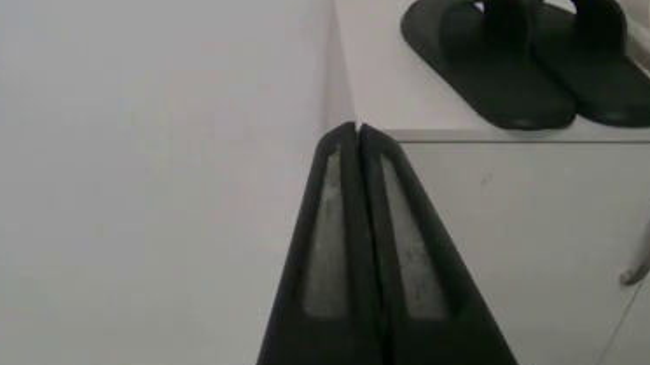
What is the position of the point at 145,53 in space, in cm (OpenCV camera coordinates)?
(-19.8, -14.3, 61.3)

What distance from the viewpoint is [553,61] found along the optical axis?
0.423 metres

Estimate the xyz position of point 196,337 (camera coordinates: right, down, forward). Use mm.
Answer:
(-205, 245, 895)

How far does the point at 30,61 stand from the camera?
60.9cm

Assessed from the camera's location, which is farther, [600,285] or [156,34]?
[156,34]

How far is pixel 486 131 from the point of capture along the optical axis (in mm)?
367

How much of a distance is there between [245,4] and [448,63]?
0.888 feet

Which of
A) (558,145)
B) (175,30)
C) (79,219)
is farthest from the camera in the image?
(79,219)

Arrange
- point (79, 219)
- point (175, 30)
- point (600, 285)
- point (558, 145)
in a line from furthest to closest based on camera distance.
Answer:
point (79, 219), point (175, 30), point (600, 285), point (558, 145)

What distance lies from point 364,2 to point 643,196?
0.305m

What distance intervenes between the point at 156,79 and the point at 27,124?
0.554 ft

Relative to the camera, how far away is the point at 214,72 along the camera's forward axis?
0.633 meters

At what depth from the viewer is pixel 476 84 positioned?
0.391m

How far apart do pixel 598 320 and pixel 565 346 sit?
4.1 centimetres

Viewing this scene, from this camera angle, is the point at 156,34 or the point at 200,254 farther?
the point at 200,254

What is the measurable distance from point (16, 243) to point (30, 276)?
6.3 centimetres

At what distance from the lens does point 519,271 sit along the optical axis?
45.3 centimetres

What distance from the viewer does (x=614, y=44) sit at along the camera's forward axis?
0.447m

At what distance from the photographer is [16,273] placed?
790mm

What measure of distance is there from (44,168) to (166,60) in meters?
0.220

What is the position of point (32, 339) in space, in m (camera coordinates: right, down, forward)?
(-0.459, 0.246, 0.874)

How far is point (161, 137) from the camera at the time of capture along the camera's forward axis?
2.216 ft
